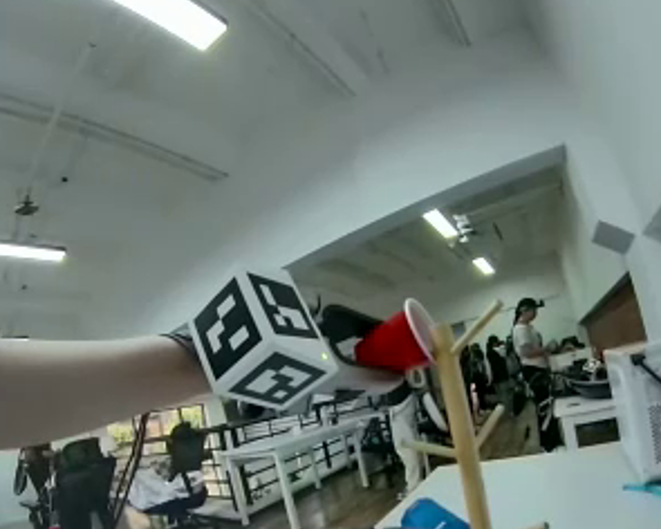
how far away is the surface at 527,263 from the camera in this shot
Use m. The depth is 5.09 metres.
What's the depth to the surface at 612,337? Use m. I'd estimate 3.11 metres.
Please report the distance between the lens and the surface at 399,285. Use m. Somewhere near 5.35 metres.
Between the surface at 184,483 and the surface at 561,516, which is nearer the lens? The surface at 561,516 is the nearer one.
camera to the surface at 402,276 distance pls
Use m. About 5.36 metres.
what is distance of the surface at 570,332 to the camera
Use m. 4.48 metres or so.
